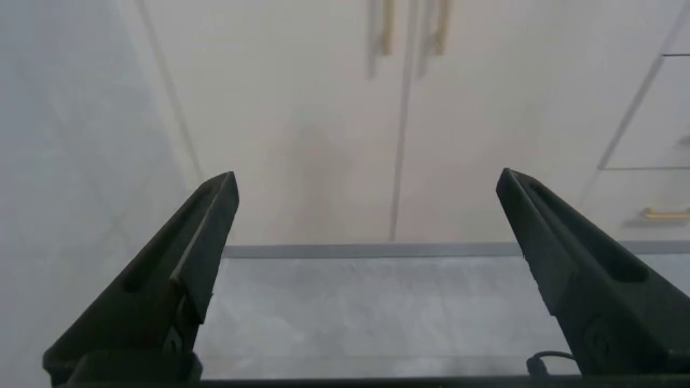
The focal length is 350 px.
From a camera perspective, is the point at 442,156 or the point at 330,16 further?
the point at 442,156

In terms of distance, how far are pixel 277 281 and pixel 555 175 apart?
26.68 inches

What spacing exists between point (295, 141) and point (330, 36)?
0.663 feet

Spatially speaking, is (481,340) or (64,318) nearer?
(64,318)

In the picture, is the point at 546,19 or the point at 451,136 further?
the point at 451,136

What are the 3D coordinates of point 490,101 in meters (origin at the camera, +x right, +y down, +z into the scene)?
(0.257, -0.169, 0.618)

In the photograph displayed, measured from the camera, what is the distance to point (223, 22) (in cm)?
53.9

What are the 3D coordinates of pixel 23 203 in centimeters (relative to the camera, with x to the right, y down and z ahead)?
(-34.7, 0.5, 38.1)

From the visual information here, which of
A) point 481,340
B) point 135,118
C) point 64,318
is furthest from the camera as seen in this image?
point 481,340

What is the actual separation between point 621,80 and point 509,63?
0.20m

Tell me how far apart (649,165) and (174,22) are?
914 mm

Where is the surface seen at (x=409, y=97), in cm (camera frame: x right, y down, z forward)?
(11.5, -17.5, 61.4)

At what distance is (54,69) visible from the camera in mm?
423

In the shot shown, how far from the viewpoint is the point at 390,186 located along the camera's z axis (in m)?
0.74

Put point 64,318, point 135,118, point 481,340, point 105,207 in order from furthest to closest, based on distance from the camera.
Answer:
point 481,340 → point 135,118 → point 105,207 → point 64,318

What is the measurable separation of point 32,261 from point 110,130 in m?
0.21

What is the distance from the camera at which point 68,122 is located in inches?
17.39

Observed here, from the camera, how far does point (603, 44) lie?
0.55 metres

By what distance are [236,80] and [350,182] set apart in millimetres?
291

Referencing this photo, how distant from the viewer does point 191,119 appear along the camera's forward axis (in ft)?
2.11

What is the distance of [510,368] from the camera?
73.0cm

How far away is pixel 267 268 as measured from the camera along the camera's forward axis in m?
0.93

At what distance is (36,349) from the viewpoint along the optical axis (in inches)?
15.29
